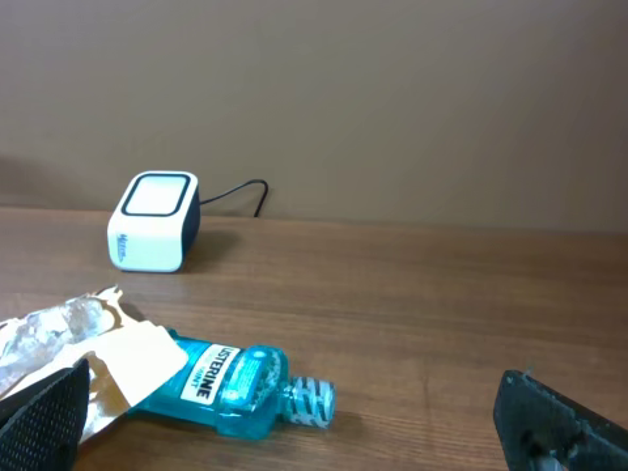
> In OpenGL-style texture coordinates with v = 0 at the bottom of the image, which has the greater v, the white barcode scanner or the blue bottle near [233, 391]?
the white barcode scanner
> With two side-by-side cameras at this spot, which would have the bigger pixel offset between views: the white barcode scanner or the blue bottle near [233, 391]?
the blue bottle
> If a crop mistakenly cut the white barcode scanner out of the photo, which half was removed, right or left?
left
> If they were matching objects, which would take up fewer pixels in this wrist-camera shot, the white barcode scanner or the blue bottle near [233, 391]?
the white barcode scanner
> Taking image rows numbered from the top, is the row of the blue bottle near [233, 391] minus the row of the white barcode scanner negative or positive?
positive
